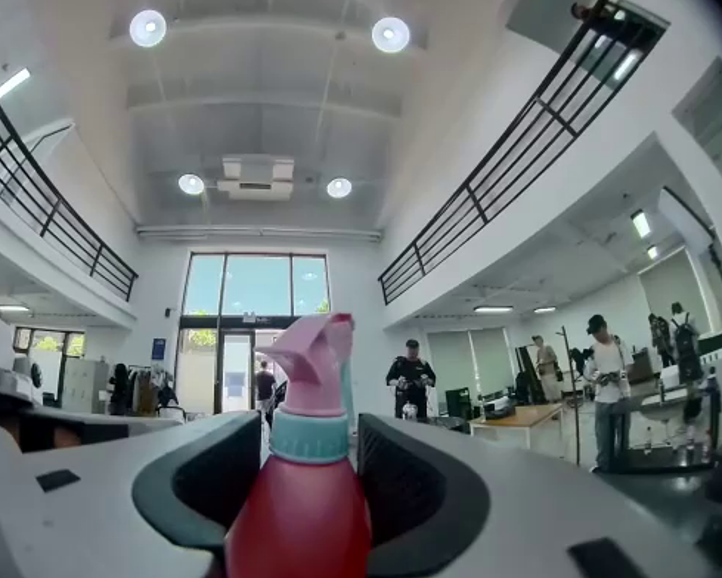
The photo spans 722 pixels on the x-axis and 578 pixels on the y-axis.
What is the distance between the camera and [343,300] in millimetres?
4041

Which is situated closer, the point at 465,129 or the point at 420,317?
the point at 465,129

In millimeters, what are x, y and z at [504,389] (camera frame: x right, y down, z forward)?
(3374, 2197, 4582)

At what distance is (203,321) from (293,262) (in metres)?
2.032

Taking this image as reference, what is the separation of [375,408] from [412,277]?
220.7 centimetres

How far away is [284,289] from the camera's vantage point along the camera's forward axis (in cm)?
397.3

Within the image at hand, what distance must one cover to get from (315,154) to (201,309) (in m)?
3.400

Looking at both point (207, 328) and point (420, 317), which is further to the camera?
point (420, 317)

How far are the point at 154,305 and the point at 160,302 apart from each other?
12.2 cm

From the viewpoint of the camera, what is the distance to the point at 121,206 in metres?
2.462

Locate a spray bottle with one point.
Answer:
(297, 550)

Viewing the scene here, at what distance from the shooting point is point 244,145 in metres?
3.073

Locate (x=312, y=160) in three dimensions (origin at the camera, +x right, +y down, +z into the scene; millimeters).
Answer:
(-791, -2311, 3666)

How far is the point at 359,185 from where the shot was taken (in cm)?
437.6

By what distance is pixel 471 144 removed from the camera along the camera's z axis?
2.330 meters

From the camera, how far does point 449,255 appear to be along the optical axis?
2.653 metres

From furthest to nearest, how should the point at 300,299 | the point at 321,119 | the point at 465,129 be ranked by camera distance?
the point at 300,299
the point at 321,119
the point at 465,129

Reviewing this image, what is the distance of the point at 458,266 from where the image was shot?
2482mm
